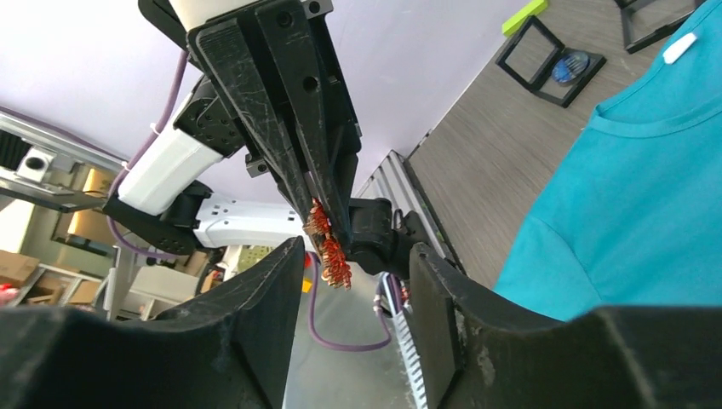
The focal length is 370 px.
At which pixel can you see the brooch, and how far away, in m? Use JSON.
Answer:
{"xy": [330, 247], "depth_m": 0.173}

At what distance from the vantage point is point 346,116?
228 mm

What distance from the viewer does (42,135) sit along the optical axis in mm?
652

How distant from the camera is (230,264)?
1390mm

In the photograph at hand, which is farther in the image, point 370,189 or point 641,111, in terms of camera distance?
point 370,189

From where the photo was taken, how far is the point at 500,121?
0.547m

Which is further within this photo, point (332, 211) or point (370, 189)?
point (370, 189)

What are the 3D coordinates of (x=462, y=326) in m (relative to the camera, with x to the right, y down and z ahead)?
(0.019, 0.023, 0.070)

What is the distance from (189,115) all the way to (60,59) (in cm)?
46.6

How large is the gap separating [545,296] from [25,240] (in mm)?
4702

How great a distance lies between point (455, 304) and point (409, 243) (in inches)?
17.70

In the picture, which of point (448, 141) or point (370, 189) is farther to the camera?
point (370, 189)

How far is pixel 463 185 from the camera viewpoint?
56.0cm

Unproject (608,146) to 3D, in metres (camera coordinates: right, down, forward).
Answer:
(0.256, -0.061, 0.381)

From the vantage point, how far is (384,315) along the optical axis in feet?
1.914

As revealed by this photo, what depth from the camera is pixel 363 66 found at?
67.1 cm

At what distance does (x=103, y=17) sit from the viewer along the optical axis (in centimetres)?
55.7

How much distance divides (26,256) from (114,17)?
13.634 feet
